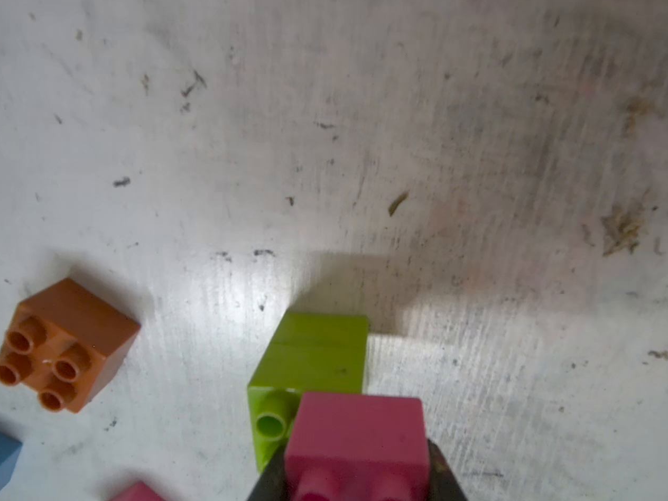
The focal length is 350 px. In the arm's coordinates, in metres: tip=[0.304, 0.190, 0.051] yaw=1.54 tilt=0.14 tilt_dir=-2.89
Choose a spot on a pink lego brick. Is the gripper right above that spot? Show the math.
Pink lego brick: pixel (357, 454)
Spot straight below the gripper: (360, 467)
Error right in the picture ≈ -0.001 m
Error up in the picture ≈ 0.017 m
Picture right, in the arm's axes = (cos(yaw), sin(yaw)) = (cos(1.54), sin(1.54)) = (0.031, 1.000)
Picture up, in the arm's axes = (-sin(yaw), cos(yaw)) = (-1.000, 0.031)
Move = error right · picture right + error up · picture up = -0.001 · (0.031, 1.000) + 0.017 · (-1.000, 0.031) = (-0.017, 0.000) m
Goal = tip + move = (0.304, 0.190) + (-0.017, 0.000) = (0.287, 0.190) m
Length of the move = √((-0.017)² + 0.000²) = 0.017 m
Lined up (within 0.02 m)? 0.017 < 0.02, so yes
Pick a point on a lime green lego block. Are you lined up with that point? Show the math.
Lime green lego block: pixel (315, 355)
Spot straight below the gripper: (360, 467)
Error right in the picture ≈ -0.016 m
Error up in the picture ≈ 0.015 m
Picture right, in the arm's axes = (cos(yaw), sin(yaw)) = (cos(1.54), sin(1.54)) = (0.031, 1.000)
Picture up, in the arm's axes = (-sin(yaw), cos(yaw)) = (-1.000, 0.031)
Move = error right · picture right + error up · picture up = -0.016 · (0.031, 1.000) + 0.015 · (-1.000, 0.031) = (-0.015, -0.016) m
Goal = tip + move = (0.304, 0.190) + (-0.015, -0.016) = (0.289, 0.174) m
Length of the move = √((-0.015)² + (-0.016)²) = 0.022 m
Lined up (within 0.02 m)? 0.022 ≥ 0.02, so no
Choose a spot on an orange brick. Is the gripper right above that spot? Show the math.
Orange brick: pixel (68, 337)
Spot straight below the gripper: (360, 467)
Error right in the picture ≈ -0.102 m
Error up in the picture ≈ 0.018 m
Picture right, in the arm's axes = (cos(yaw), sin(yaw)) = (cos(1.54), sin(1.54)) = (0.031, 1.000)
Picture up, in the arm's axes = (-sin(yaw), cos(yaw)) = (-1.000, 0.031)
Move = error right · picture right + error up · picture up = -0.102 · (0.031, 1.000) + 0.018 · (-1.000, 0.031) = (-0.021, -0.101) m
Goal = tip + move = (0.304, 0.190) + (-0.021, -0.101) = (0.283, 0.089) m
Length of the move = √((-0.021)² + (-0.101)²) = 0.103 m
Lined up (within 0.02 m)? 0.103 ≥ 0.02, so no
